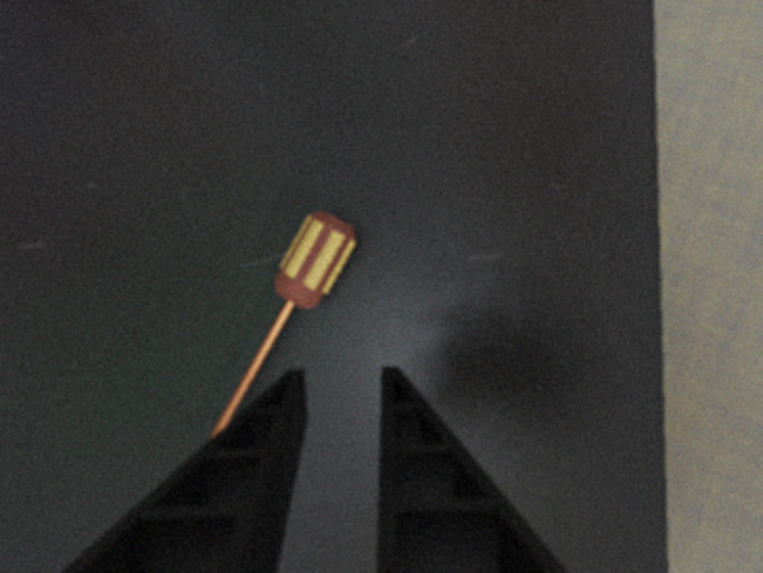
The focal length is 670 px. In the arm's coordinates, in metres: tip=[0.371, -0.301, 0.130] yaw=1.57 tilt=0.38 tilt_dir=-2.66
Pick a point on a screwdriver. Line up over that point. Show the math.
Screwdriver: at (299, 283)
Where the gripper would land: (435, 345)
Offset right in the picture ~ -0.053 m
Offset up in the picture ~ 0.028 m
Picture right, in the arm's axes = (cos(yaw), sin(yaw)) = (cos(1.57), sin(1.57)) = (0.001, 1.000)
Picture up, in the arm's axes = (-sin(yaw), cos(yaw)) = (-1.000, 0.001)
Move = offset right * picture right + offset up * picture up = -0.053 * (0.001, 1.000) + 0.028 * (-1.000, 0.001) = (-0.028, -0.053) m
New position = tip + move = (0.371, -0.301) + (-0.028, -0.053) = (0.343, -0.354) m
Distance to move = sqrt((-0.028)**2 + (-0.053)**2) = 0.060 m
Lined up to begin with (within 0.02 m)? 0.060 >= 0.02, so no
